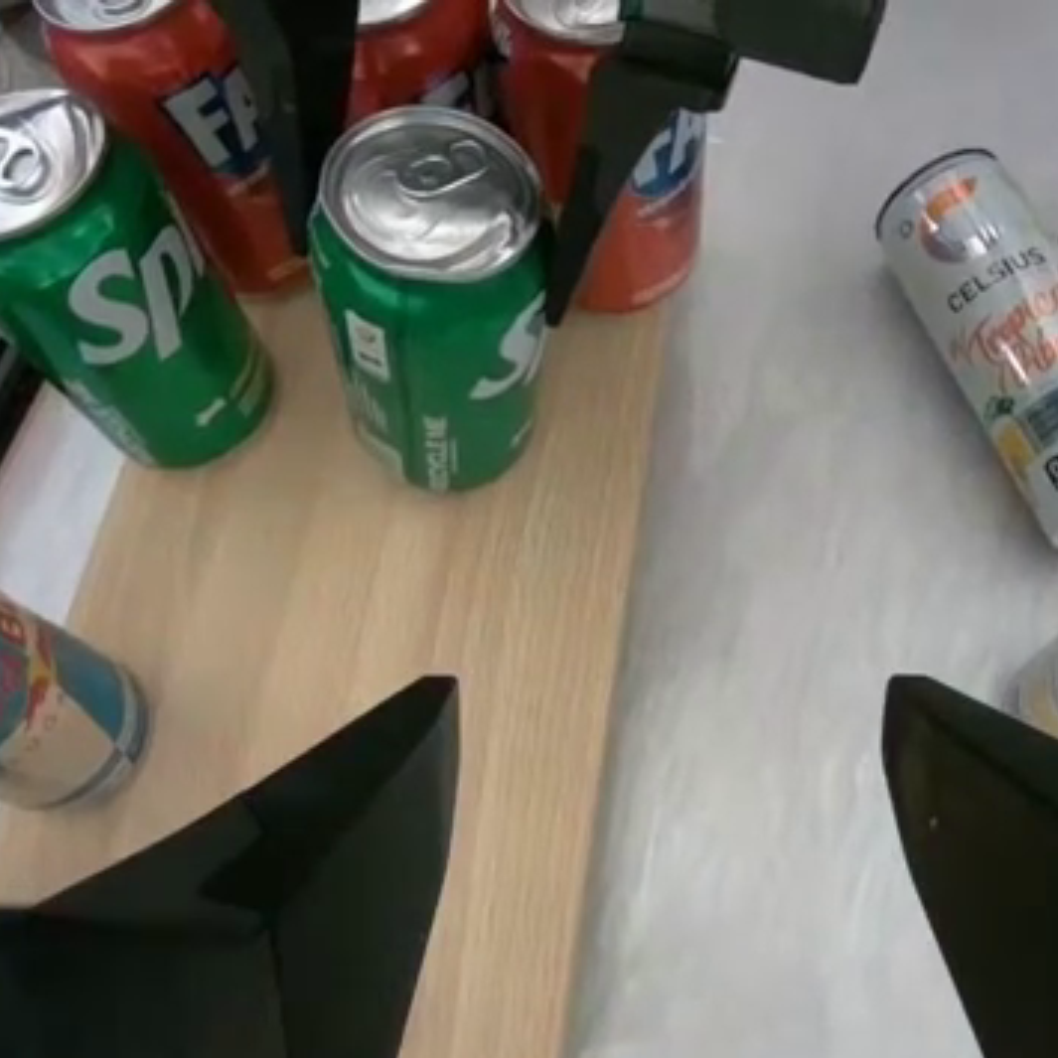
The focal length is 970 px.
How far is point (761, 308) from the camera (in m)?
0.418
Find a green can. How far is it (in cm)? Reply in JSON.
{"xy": [43, 210], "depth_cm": 25.1}
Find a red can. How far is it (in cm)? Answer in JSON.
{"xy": [141, 49], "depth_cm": 28.2}
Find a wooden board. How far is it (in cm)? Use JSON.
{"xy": [293, 582], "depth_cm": 33.4}
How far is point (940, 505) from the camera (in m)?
0.375
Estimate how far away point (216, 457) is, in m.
0.347
